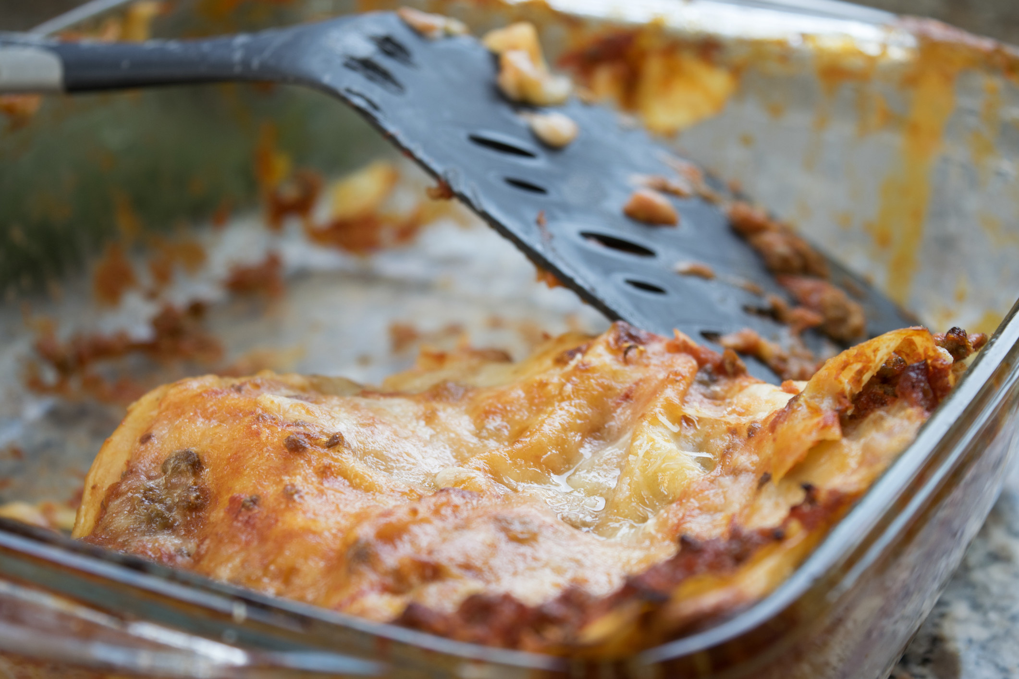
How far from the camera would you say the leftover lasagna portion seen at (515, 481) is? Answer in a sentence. The distance from the camera to the leftover lasagna portion seen at (515, 481) comes out to 22.3 cm.
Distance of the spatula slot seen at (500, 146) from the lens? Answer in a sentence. The camera sees the spatula slot seen at (500, 146) at a depth of 28.7 cm.
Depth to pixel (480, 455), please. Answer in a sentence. Measured from the camera, pixel (480, 455) is 22.7 cm away.
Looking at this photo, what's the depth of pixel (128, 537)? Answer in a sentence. The estimated depth of pixel (128, 537) from the camera is 21.9 cm.
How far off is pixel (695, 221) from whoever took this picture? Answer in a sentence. The camera is separated from pixel (695, 221) by 29.2 cm.
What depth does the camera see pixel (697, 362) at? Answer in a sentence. From where the picture was taken, pixel (697, 362) is about 24.2 cm away.
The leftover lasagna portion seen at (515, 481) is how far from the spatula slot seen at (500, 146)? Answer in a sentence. The estimated distance from the leftover lasagna portion seen at (515, 481) to the spatula slot seen at (500, 146) is 9.0 cm.
